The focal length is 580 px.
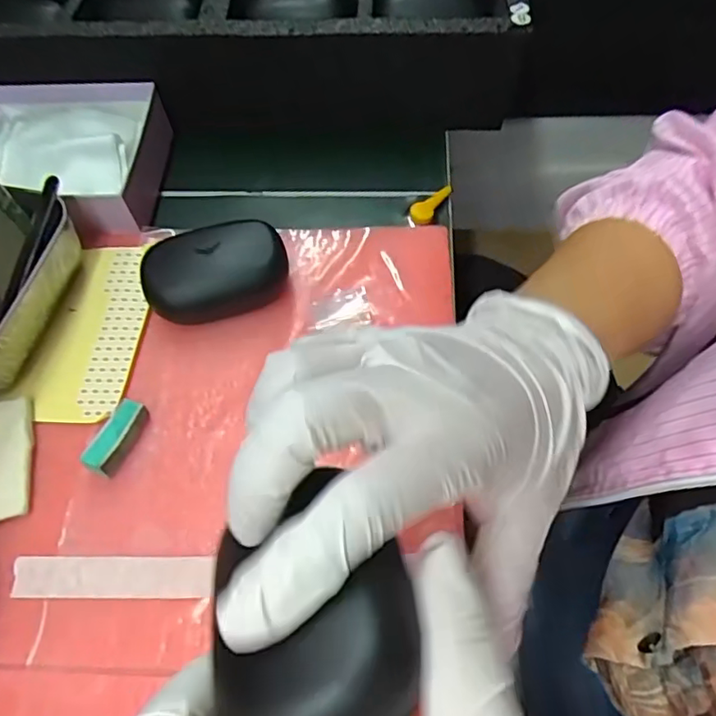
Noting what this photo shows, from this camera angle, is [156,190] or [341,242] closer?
[341,242]

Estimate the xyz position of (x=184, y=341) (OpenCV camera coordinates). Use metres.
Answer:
(-0.105, -0.010, 0.352)

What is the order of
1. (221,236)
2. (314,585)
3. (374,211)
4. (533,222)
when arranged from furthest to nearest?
1. (533,222)
2. (374,211)
3. (221,236)
4. (314,585)

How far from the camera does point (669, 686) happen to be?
0.731 feet

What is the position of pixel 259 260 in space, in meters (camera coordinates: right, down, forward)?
(-0.059, -0.058, 0.347)

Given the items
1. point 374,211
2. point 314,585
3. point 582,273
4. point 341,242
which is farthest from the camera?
point 374,211

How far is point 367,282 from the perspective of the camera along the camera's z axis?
1.213 feet

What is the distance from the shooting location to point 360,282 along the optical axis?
37.0 centimetres

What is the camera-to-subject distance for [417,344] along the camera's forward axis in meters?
0.189

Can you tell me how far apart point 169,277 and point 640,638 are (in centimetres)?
29.4

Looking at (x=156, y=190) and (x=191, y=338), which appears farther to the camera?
(x=156, y=190)

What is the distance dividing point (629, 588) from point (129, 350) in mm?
292

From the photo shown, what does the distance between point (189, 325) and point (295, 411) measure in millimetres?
218

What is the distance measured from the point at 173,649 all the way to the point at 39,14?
41.8cm

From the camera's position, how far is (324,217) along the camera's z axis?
431 millimetres

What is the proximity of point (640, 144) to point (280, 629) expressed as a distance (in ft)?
3.090

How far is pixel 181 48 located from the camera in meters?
0.390

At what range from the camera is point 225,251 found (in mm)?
343

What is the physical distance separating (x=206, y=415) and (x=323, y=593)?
0.204 meters

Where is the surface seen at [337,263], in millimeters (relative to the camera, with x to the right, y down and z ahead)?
(-14, -61, 377)

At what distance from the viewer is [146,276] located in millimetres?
342

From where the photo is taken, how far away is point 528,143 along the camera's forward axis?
844mm

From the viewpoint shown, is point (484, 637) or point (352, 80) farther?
point (352, 80)
